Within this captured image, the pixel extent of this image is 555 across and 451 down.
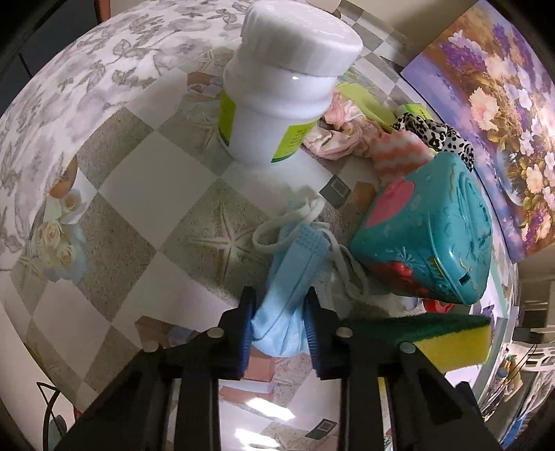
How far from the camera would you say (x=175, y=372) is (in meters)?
0.060

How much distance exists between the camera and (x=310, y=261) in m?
0.122

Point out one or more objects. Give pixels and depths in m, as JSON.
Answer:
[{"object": "blue face mask", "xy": [290, 274], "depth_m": 0.116}, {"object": "teal box", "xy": [427, 232], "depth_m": 0.080}]

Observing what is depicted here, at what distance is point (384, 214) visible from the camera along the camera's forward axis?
0.124 meters

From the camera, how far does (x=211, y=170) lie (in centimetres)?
13.3

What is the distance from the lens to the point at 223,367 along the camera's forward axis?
0.201 feet

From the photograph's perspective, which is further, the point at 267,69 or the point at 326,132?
the point at 326,132

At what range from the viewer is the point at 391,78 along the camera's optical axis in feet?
0.750

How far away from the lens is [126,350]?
9.9 cm

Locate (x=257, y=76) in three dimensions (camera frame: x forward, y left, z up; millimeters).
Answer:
(68, 8, 65)

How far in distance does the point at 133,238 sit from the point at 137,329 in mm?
58

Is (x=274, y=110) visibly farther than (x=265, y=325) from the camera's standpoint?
No

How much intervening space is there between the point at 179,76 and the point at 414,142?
8.38 inches

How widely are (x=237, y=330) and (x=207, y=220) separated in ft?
0.237

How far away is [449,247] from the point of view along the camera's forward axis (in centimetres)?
7.4

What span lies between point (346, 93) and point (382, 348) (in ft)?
0.769

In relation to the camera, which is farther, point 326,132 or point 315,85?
point 326,132

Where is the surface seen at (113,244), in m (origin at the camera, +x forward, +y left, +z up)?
(0.107, 0.105, -0.004)
